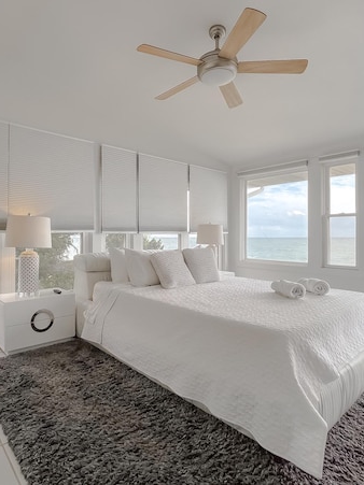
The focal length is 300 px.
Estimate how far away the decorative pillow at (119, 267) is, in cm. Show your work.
Edges: (115, 248), (121, 283)
Physical span: about 36.8 cm
Span in pixels = sqrt((121 - 115)^2 + (283 - 248)^2) = 36 px
Distance = focal length * physical span / span in pixels = 300 * 36.8 / 36 = 306.7 cm
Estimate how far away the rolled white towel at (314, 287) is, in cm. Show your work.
Edges: (299, 282), (330, 288)
Physical span: about 26.0 cm
Span in pixels = sqrt((330 - 299)^2 + (288 - 282)^2) = 32 px
Distance = focal length * physical span / span in pixels = 300 * 26.0 / 32 = 243.8 cm
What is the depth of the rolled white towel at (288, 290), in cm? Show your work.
Edges: (270, 286), (306, 292)
Physical span: about 27.7 cm
Span in pixels = sqrt((306 - 270)^2 + (292 - 286)^2) = 36 px
Distance = focal length * physical span / span in pixels = 300 * 27.7 / 36 = 230.8 cm
